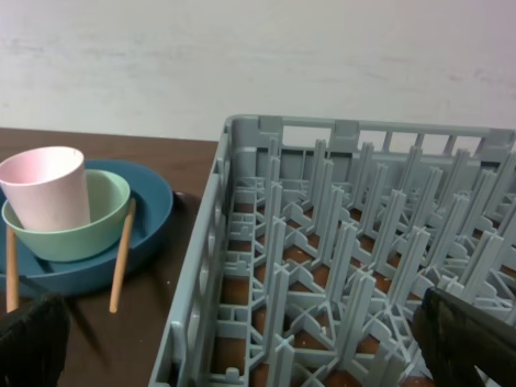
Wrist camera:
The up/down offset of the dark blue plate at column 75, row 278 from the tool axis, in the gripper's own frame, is 10.9 centimeters down.
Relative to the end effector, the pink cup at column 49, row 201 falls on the left.
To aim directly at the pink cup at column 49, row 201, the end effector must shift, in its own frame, down.
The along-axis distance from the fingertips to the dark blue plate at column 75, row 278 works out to 15.4 centimeters.
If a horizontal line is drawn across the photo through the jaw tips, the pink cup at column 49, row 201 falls above it.
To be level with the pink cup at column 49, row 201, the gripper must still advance 20.4 centimeters.
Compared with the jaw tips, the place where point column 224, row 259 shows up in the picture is higher.
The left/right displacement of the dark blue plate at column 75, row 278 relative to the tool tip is 12.9 centimeters left.
